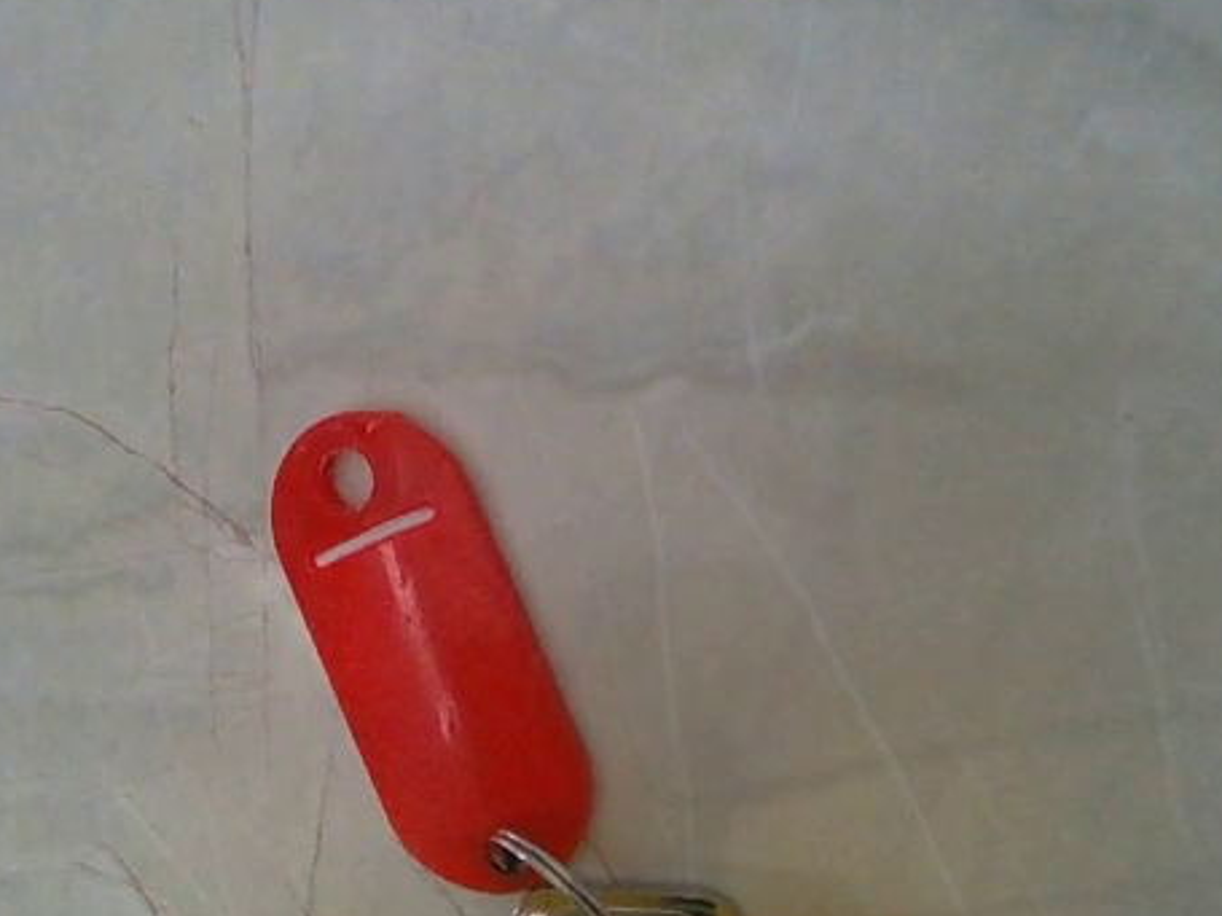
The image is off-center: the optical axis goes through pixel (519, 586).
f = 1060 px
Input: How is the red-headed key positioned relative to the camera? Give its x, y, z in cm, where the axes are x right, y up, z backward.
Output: -0.5, -1.3, -9.9
